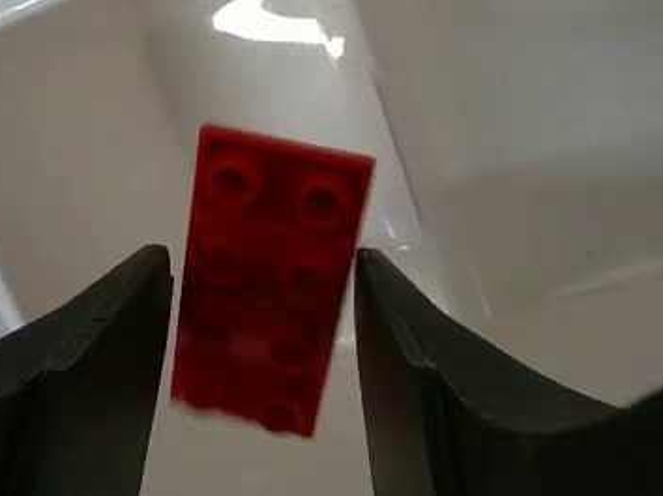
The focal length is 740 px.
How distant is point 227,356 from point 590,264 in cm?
13.0

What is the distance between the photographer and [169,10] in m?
0.217

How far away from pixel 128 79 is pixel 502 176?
11.7 cm

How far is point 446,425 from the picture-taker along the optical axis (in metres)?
0.072

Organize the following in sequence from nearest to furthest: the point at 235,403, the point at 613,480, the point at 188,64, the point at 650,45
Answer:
the point at 613,480 → the point at 235,403 → the point at 650,45 → the point at 188,64

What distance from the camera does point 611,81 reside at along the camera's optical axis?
0.205m

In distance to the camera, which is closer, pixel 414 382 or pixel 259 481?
pixel 414 382

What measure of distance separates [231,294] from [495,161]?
0.109 metres

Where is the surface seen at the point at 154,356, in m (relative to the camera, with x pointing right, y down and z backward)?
(-0.033, 0.020, -0.136)

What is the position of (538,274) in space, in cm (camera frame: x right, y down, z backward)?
(6.3, 0.8, -23.3)

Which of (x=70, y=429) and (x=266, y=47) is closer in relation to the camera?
(x=70, y=429)

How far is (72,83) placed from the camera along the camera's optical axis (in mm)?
190

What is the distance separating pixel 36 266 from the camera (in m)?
0.168

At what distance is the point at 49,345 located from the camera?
0.093m

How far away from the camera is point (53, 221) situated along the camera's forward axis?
0.176 meters

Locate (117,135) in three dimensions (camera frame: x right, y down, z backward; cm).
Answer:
(-6.2, -3.2, -20.7)

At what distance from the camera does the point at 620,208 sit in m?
0.220

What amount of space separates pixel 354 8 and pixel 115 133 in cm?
7.8

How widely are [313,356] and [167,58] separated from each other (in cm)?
12.2

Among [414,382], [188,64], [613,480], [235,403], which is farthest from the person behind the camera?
[188,64]

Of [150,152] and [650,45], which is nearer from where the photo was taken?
[650,45]

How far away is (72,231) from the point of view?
0.595 feet

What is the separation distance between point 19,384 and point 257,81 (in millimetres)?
157
